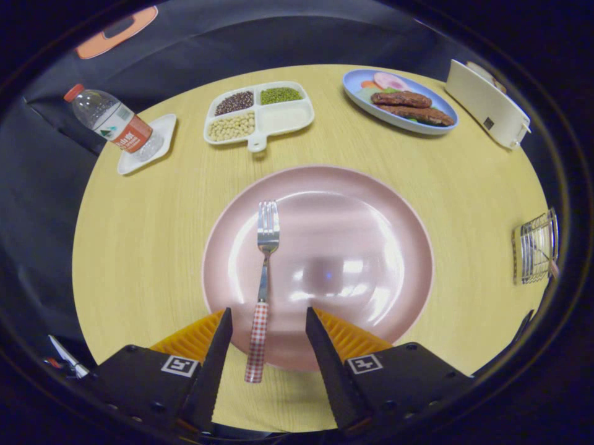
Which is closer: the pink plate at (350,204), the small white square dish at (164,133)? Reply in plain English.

The pink plate, it seems.

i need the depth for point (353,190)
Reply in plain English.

I'd estimate 199 millimetres.

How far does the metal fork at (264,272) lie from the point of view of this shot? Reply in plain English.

It's roughly 182 millimetres from the lens.

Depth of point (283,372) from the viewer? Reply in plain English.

It's roughly 157 millimetres from the lens.

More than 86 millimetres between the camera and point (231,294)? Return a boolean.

True

